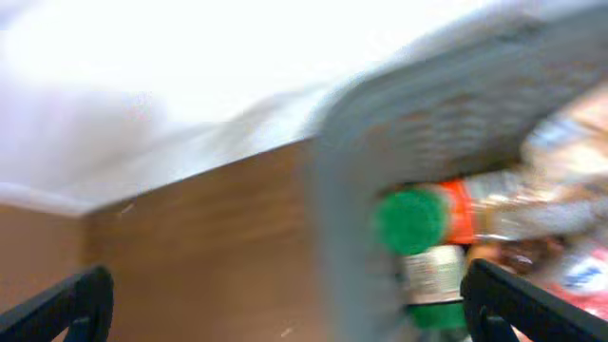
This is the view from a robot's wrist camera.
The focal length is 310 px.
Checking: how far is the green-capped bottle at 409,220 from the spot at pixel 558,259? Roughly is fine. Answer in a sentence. Taking depth into account, the green-capped bottle at 409,220 and the spot at pixel 558,259 are 14 centimeters apart.
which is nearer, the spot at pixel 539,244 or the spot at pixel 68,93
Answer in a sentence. Of the spot at pixel 68,93 and the spot at pixel 539,244, the one nearer the lens is the spot at pixel 539,244.
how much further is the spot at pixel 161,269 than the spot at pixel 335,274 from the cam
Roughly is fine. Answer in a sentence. Depth-wise, the spot at pixel 161,269 exceeds the spot at pixel 335,274 by 35 centimeters.
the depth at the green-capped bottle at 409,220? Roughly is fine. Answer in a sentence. From the lens, the green-capped bottle at 409,220 is about 30 centimeters away.
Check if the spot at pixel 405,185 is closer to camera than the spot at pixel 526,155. no
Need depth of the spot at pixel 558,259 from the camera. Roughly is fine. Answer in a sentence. Looking through the camera, the spot at pixel 558,259 is about 28 centimeters away.
